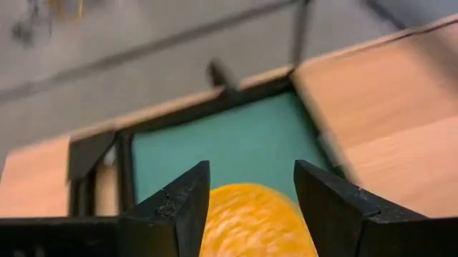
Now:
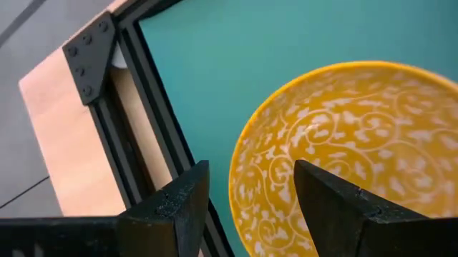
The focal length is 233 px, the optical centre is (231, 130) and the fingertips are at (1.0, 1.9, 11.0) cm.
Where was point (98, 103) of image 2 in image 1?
[79, 183]
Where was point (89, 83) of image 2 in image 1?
[78, 169]
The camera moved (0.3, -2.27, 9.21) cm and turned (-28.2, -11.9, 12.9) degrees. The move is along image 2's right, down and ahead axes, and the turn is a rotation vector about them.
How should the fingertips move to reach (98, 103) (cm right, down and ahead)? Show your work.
In image 1: (79, 183)
Lens distortion: small
Corrected for the turn = (79, 183) rotated by (28.2, 11.9, -12.9) degrees = (144, 91)
Disparity in x = 144 - 98 = 46 px
Pixels from centre = 144 - 231 = -87 px
Depth = (focal length * move right - pixels from centre * move ahead) / disparity = (233 * 0.3 - (-87) * 9.21) / 46 = (69.9 - (-801.27)) / 46 = 871.17 / 46 = 18.9 cm
Right of the camera = (x - centre x) * depth / focal length = (98 - 231) * 18.9 / 233 = -10.8 cm
Down from the camera = (y - centre y) * depth / focal length = (103 - 130) * 18.9 / 233 = -2.2 cm
Offset = (right, down, depth) - fingertips = (-10.8, -2.2, 18.9) - (1.0, 1.9, 11.0) = (-11.8, -4.1, 7.9) cm
Is that point where the fingertips would close? no
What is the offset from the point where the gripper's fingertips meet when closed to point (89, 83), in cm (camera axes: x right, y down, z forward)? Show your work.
In image 1: (78, 169)
Lens distortion: small
Corrected for the turn = (78, 169) rotated by (28.2, 11.9, -12.9) degrees = (138, 80)
Disparity in x = 138 - 89 = 49 px
Pixels from centre = 138 - 231 = -93 px
Depth = (focal length * move right - pixels from centre * move ahead) / disparity = (233 * 0.3 - (-93) * 9.21) / 49 = (69.9 - (-856.53)) / 49 = 926.43 / 49 = 18.9 cm
Right of the camera: about -11.7 cm
Down from the camera: about -3.9 cm
Offset = (right, down, depth) - fingertips = (-11.7, -3.9, 18.9) - (1.0, 1.9, 11.0) = (-12.7, -5.8, 7.9) cm
Is that point where the fingertips would close? no
